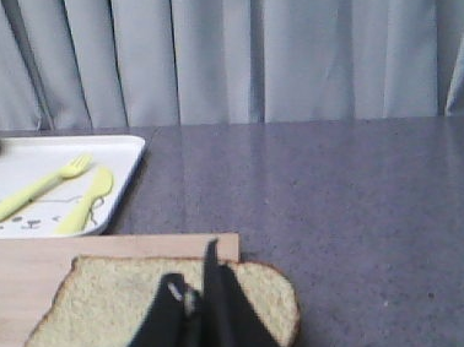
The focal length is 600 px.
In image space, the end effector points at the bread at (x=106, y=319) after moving down.
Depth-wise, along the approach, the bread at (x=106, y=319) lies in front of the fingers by 7.1 in.
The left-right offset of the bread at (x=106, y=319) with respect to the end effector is 1.9 in left.
